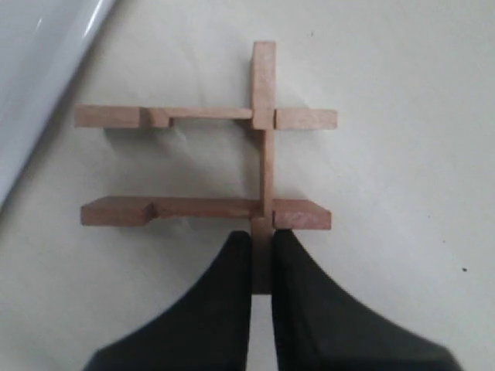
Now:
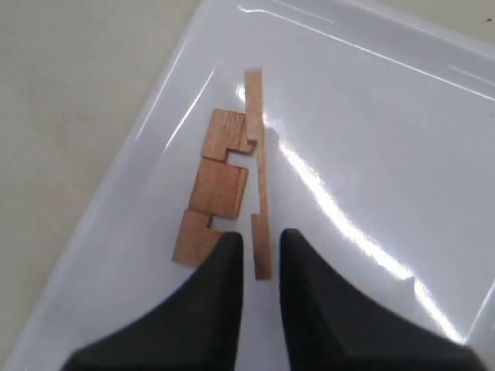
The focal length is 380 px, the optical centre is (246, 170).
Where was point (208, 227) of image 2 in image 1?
out of view
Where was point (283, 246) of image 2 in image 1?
on the gripper
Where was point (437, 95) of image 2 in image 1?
out of view
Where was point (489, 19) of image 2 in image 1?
out of view
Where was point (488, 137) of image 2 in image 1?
out of view
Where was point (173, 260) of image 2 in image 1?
out of view
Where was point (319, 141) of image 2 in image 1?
out of view
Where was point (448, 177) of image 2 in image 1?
out of view
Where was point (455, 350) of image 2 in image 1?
on the gripper
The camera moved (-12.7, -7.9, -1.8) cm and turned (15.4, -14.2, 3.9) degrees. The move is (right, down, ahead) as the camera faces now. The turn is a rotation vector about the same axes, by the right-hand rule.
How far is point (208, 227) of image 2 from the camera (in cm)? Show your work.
In image 1: out of view, so can't triangulate
Depth by eye ≈ 17.9 cm
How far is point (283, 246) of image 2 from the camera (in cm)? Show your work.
In image 1: it moves with the camera, so can't triangulate
Depth by eye ≈ 10.5 cm
